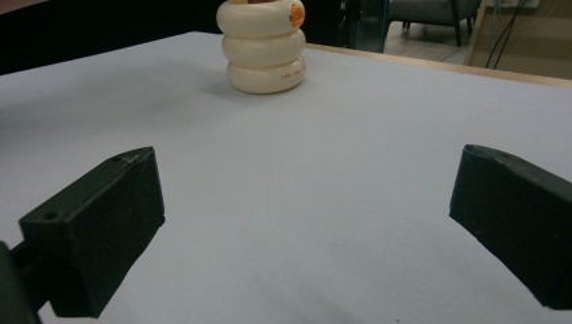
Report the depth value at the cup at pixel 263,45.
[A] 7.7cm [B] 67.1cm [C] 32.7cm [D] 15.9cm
[C]
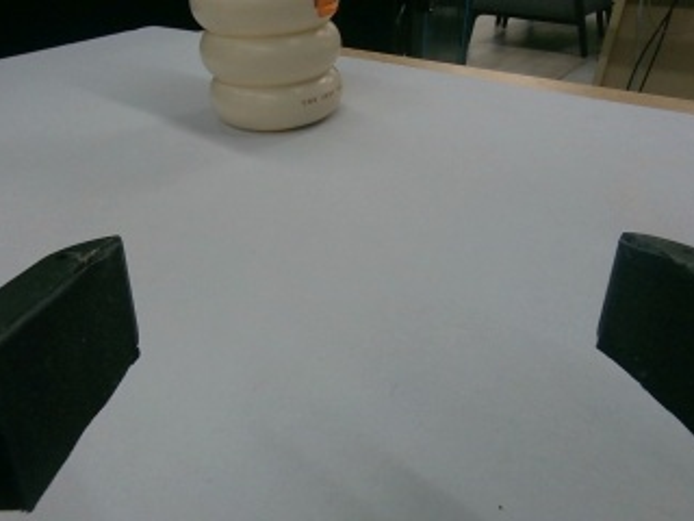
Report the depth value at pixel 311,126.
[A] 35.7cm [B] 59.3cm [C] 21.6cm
[A]
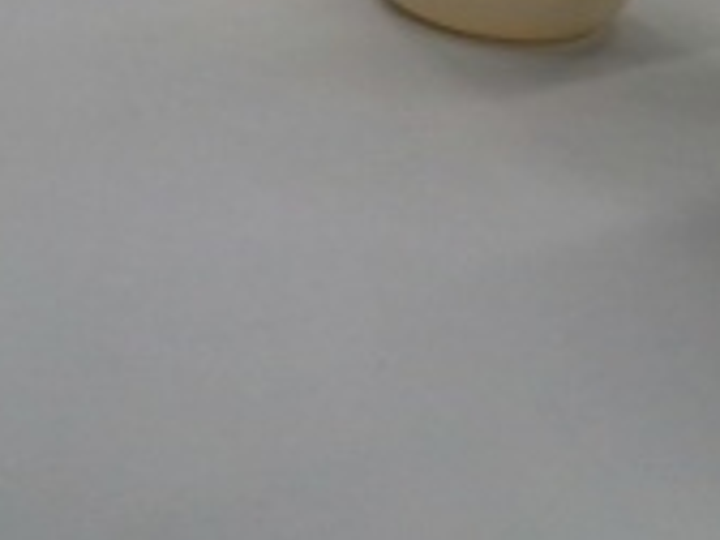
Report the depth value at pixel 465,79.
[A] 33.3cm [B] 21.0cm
[A]
